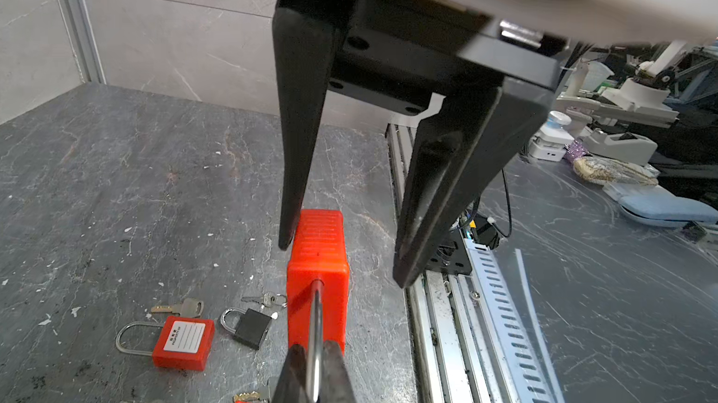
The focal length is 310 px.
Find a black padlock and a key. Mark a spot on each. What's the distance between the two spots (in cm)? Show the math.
Black padlock: at (254, 324), depth ≈ 32.2 cm
Key: at (189, 308), depth ≈ 33.6 cm
Gap across the image ≈ 7.3 cm
Depth gap = 33.6 - 32.2 = 1.4 cm
Total distance = √(gap across the image² + depth gap²) = √(7.3² + 1.4²) = 7.4 cm
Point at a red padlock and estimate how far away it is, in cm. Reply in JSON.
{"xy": [183, 345], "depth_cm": 28.8}
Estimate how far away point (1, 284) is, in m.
0.332
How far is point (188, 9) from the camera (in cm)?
67.9
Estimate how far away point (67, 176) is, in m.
0.473
